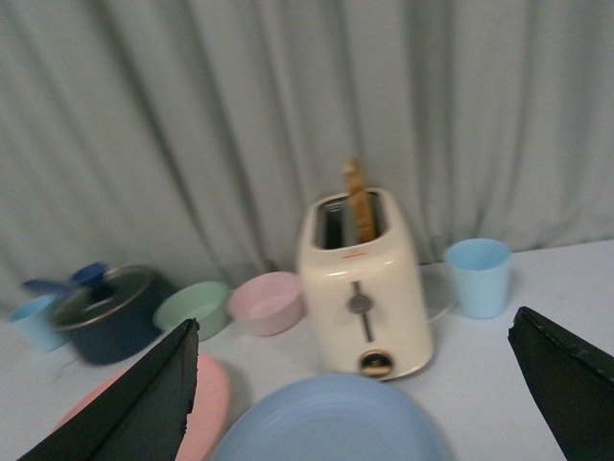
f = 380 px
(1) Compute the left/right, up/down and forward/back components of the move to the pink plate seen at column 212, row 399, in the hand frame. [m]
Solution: left 0.128, down 0.347, forward 0.234
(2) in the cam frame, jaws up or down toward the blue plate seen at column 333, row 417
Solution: down
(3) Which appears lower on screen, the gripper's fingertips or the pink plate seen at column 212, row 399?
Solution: the pink plate seen at column 212, row 399
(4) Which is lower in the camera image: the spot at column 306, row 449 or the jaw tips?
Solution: the spot at column 306, row 449
